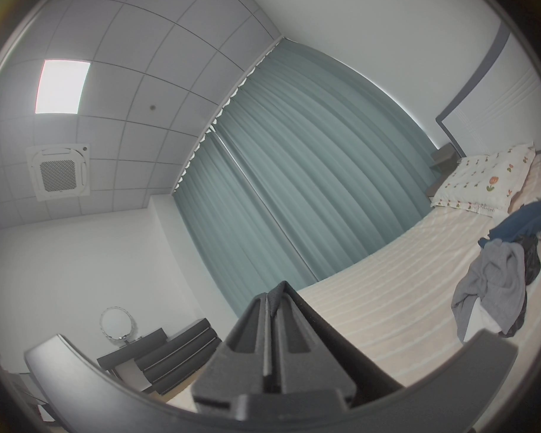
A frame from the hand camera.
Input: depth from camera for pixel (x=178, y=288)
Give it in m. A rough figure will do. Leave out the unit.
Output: 2.2
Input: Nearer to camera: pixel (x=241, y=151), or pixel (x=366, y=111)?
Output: pixel (x=366, y=111)
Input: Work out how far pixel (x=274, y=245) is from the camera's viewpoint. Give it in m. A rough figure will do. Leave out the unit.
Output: 1.8
